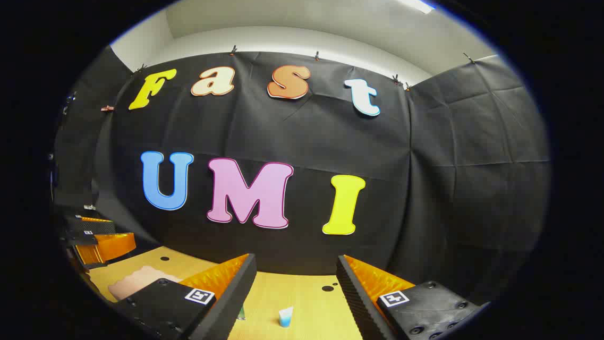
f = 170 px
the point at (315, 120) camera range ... 76 centimetres.
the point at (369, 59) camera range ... 95 centimetres.
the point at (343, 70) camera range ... 85 centimetres.
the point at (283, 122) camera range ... 74 centimetres.
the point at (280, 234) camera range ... 70 centimetres.
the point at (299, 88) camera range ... 76 centimetres.
